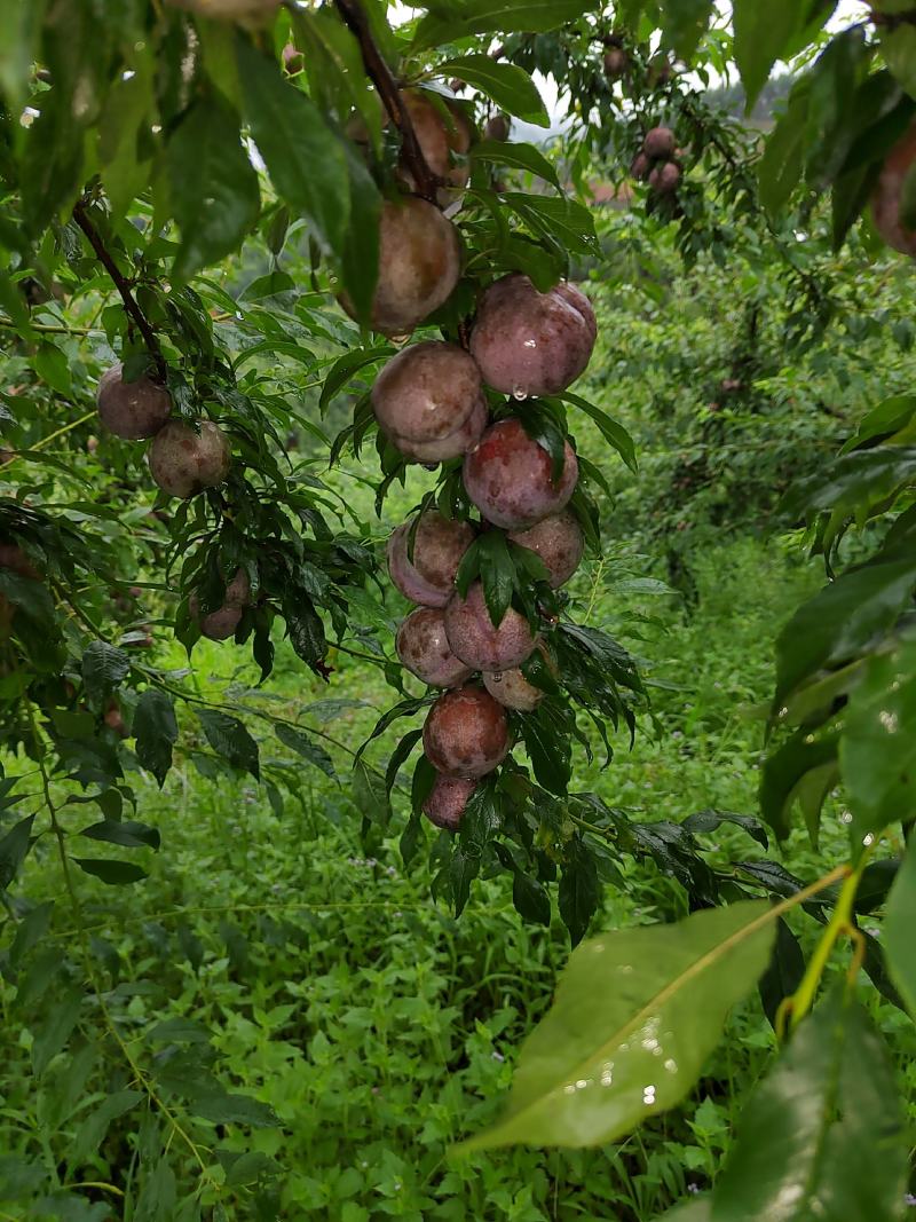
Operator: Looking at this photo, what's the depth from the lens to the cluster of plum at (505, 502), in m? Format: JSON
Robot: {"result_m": 0.463}
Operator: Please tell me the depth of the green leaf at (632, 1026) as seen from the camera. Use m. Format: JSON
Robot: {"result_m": 0.284}
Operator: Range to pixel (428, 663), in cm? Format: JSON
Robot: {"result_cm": 55.7}
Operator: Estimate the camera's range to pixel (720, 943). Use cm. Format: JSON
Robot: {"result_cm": 29.6}
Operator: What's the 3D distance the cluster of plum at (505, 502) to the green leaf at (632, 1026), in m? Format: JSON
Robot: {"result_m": 0.230}
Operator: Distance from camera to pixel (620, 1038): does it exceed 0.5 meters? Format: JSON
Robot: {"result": false}
